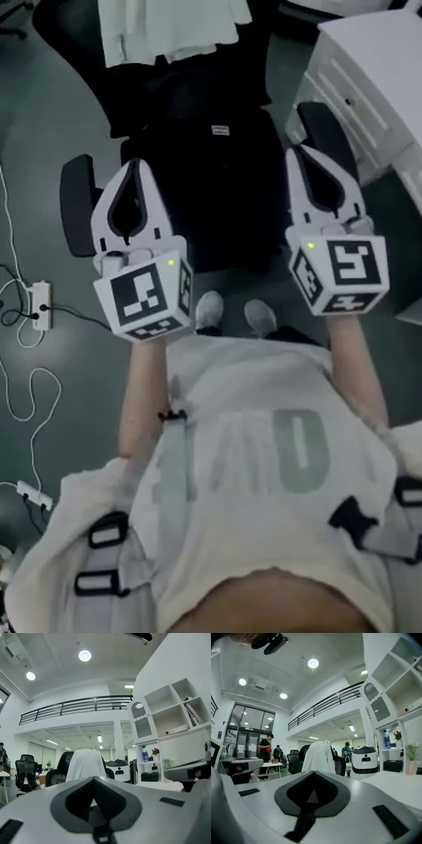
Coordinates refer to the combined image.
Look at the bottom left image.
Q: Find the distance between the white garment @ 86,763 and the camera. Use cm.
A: 47.7 centimetres, roughly.
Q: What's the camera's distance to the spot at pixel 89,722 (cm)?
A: 259.4 centimetres.
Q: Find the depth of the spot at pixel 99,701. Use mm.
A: Estimated at 3101 millimetres.
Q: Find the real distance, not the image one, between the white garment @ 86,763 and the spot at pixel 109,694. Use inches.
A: They're about 142.1 inches apart.
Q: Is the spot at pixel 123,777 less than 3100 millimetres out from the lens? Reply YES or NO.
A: YES
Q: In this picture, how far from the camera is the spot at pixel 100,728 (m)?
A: About 3.757 metres.
